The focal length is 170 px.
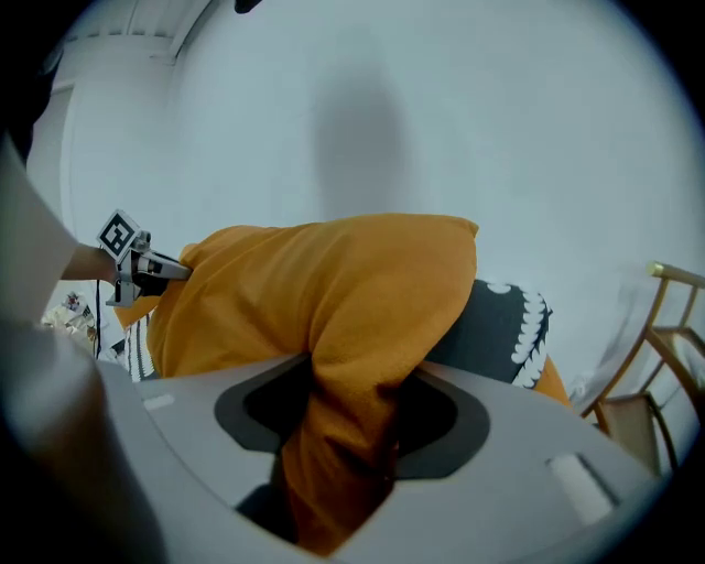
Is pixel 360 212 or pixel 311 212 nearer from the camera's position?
pixel 360 212

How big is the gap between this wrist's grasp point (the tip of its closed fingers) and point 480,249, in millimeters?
300

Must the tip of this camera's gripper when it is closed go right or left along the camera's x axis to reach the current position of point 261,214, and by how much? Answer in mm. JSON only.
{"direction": "left", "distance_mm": 285}

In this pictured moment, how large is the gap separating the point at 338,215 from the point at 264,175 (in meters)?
0.286

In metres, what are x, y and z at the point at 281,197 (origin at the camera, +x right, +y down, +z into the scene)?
(-0.198, -0.218, 0.420)

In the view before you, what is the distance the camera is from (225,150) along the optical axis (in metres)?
0.464

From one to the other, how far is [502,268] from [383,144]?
0.320m

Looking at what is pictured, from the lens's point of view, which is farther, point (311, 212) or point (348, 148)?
point (311, 212)

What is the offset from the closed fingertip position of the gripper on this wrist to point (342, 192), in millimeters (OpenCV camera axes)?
(-16, -234, 232)

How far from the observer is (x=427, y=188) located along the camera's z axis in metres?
0.263

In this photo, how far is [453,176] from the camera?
0.236 m

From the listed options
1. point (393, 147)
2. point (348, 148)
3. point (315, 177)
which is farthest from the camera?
point (315, 177)

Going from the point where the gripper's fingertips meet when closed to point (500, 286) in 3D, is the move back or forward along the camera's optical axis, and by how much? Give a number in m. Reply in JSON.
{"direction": "forward", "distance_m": 0.133}

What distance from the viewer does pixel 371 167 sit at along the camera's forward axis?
0.959 feet

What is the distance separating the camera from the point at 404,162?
10.32 inches

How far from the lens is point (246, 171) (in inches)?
17.65

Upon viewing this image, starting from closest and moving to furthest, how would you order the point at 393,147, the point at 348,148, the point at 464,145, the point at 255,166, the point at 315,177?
the point at 464,145 → the point at 393,147 → the point at 348,148 → the point at 315,177 → the point at 255,166

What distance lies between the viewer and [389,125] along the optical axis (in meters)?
0.244

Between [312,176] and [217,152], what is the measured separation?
57.4 centimetres

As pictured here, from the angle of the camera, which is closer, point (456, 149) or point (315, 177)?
point (456, 149)

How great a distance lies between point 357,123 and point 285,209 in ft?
0.921

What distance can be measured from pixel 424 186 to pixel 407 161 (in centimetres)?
5.7

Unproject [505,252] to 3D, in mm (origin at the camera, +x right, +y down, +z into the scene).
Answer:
(274, -41, 236)

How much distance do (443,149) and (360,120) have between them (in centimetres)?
17.1

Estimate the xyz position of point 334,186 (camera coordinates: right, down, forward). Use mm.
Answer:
(-40, -197, 341)

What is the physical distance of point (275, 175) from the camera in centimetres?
40.0

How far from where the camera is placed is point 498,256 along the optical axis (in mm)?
244
